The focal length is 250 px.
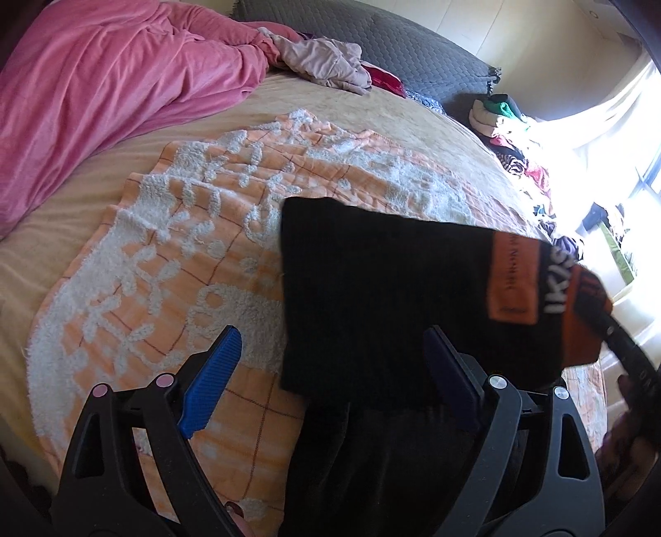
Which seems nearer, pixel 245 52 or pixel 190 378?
pixel 190 378

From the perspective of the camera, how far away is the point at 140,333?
0.491ft

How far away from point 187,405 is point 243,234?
0.660ft

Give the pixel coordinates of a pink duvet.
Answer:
(103, 83)

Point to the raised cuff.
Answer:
(578, 331)

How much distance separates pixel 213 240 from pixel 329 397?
175 mm

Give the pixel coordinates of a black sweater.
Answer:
(372, 289)

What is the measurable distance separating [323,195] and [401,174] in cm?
21.0

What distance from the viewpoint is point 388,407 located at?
0.154 meters

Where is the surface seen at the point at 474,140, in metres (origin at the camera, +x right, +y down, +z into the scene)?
(0.846, -0.724, 1.189)

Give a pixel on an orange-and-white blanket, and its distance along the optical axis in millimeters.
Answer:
[186, 269], 201 millimeters

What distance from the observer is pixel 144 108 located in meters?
0.277

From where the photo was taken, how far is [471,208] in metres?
0.490

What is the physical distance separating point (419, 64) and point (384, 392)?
2.063 metres

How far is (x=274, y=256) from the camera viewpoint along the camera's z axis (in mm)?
238

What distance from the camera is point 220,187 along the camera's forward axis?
0.266 metres

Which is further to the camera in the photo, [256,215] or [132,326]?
[256,215]

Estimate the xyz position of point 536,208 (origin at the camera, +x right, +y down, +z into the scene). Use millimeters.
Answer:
(1512, -407, 1378)

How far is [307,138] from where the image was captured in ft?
1.331

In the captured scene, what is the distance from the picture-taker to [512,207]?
65.9cm

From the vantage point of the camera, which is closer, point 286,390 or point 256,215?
point 286,390
